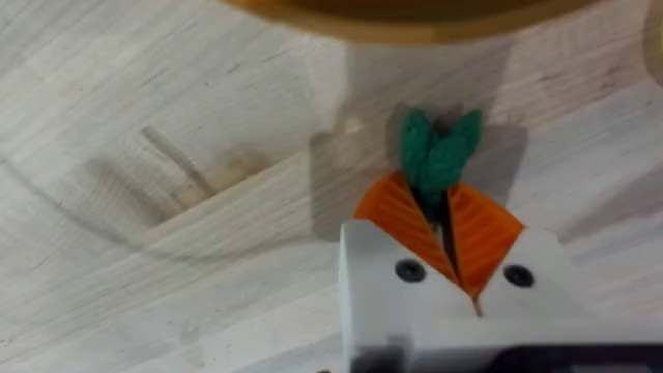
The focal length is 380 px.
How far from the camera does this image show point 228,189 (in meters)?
0.193

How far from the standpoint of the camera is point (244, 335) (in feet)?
0.794

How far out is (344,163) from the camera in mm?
189

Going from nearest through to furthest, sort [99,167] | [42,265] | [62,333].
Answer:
[99,167]
[42,265]
[62,333]

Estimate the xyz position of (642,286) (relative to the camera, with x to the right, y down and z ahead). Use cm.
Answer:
(19.7, 6.0, 23.7)

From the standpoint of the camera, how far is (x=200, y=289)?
0.732 feet

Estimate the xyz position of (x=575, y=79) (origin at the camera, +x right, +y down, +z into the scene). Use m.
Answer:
(0.114, -0.051, 0.174)

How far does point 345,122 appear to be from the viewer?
7.06 inches

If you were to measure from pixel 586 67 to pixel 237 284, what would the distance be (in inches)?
8.28

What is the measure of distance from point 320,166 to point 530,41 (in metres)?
0.109

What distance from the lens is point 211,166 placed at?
0.615ft

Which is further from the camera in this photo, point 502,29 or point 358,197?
point 358,197

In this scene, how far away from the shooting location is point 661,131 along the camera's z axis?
188 mm

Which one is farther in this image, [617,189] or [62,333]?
[62,333]

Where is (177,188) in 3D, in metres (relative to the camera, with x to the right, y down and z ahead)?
(-0.077, -0.001, 0.192)

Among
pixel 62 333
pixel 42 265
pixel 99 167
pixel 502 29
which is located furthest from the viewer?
pixel 62 333

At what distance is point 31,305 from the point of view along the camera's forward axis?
8.76 inches

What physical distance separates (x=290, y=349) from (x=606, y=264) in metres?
0.203

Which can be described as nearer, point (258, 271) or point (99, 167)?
point (99, 167)

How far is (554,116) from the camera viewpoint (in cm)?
18.2

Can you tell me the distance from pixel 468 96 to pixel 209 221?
0.474 feet

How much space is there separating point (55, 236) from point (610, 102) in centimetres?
29.0

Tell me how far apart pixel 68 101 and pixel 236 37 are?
0.083m
